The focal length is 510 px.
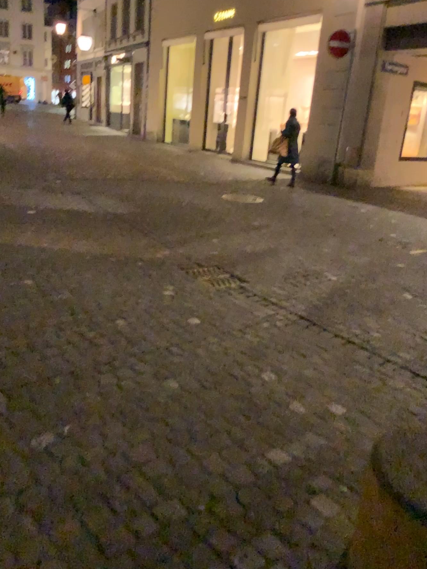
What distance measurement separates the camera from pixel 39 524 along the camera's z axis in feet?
5.29

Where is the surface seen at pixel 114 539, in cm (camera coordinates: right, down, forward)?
(-30, 78, 158)

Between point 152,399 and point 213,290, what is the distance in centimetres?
172

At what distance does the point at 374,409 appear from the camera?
2.48 m

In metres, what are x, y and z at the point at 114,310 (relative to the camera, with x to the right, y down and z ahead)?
(-0.66, 0.17, 3.41)

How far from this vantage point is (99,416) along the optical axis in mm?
2213

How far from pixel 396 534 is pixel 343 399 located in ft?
4.18

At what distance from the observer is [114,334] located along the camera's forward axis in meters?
3.05

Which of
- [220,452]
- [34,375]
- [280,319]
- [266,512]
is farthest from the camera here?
[280,319]

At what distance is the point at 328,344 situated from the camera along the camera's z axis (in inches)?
127

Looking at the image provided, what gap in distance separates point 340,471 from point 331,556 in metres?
0.45

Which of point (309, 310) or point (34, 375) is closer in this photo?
point (34, 375)

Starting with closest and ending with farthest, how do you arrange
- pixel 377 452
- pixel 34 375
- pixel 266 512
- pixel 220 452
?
pixel 377 452, pixel 266 512, pixel 220 452, pixel 34 375

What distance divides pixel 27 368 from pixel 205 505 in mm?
1262

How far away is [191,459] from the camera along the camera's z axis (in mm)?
1978

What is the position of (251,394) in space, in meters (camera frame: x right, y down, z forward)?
(0.19, 0.54, 2.51)

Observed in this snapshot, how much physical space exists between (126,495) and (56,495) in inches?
9.2

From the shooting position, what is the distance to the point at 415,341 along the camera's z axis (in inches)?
131

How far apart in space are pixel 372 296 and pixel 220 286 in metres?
1.23

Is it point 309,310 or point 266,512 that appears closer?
point 266,512

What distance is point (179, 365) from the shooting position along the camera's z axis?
2.74 meters

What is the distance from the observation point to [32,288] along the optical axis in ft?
11.9
